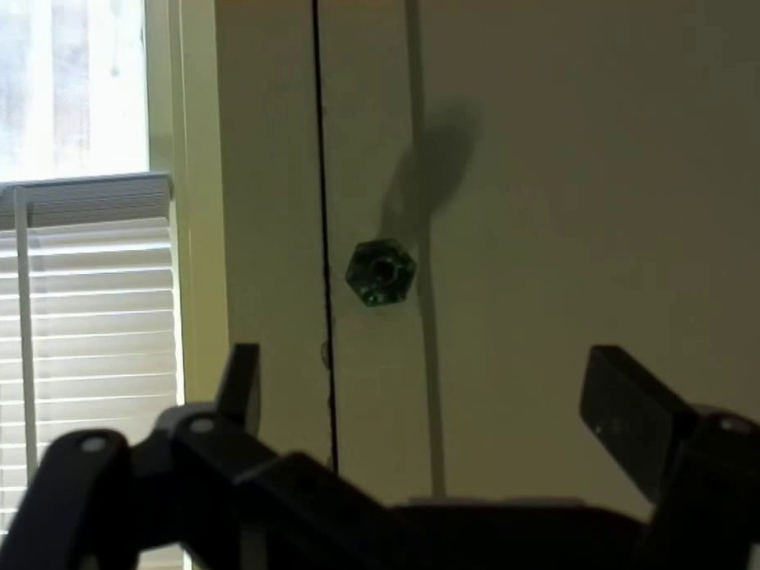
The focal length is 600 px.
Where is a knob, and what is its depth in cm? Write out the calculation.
Location: (381, 273)
Edge pixels: (344, 276), (415, 268)
Span in pixels = sqrt((415 - 344)**2 + (276 - 268)**2) = 71 px
Real span ~ 3.0 cm
Depth = focal length * real span / span in pixels = 600 * 3.0 / 71 = 25.4 cm
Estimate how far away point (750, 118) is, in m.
0.302
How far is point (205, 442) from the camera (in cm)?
11.0
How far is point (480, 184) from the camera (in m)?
0.293
